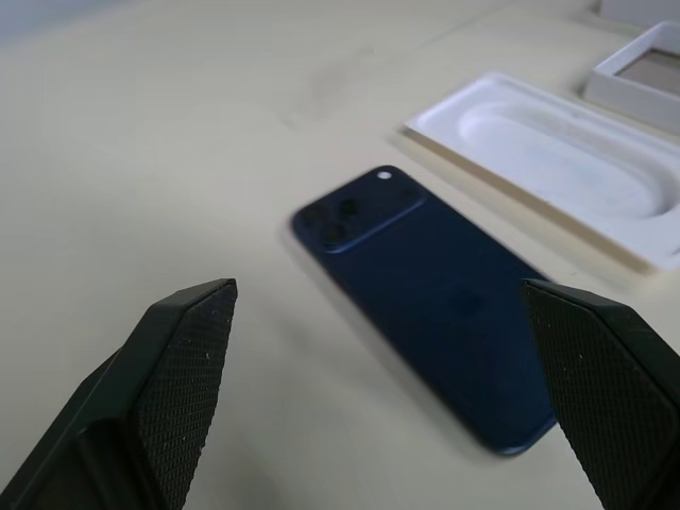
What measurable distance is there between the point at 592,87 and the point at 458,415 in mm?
245

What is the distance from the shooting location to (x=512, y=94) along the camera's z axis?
0.953ft

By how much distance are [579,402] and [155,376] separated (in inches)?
2.91

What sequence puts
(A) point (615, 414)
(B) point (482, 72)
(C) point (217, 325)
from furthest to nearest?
1. (B) point (482, 72)
2. (C) point (217, 325)
3. (A) point (615, 414)

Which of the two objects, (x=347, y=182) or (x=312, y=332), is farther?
(x=347, y=182)

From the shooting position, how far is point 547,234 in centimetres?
21.1

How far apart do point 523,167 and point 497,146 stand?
0.077ft

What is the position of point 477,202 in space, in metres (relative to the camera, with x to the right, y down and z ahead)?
(0.075, -0.030, 0.230)

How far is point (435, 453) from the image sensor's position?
14.7 cm

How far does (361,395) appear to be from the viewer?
0.540 ft

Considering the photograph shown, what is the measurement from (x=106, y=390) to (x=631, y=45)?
0.38 meters

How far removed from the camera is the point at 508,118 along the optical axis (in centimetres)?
27.3

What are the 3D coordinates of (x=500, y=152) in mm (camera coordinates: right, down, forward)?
(97, -63, 252)

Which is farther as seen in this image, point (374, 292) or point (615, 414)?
point (374, 292)

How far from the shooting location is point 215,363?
87 mm

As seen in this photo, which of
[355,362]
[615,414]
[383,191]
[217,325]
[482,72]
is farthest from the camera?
[482,72]

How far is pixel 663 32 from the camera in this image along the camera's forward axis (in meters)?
0.32

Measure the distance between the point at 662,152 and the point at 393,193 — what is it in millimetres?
156

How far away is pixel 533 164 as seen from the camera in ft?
0.80

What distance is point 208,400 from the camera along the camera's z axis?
0.08m

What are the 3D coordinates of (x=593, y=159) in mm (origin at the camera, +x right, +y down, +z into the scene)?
(146, -56, 240)

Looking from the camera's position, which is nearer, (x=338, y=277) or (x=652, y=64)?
(x=338, y=277)
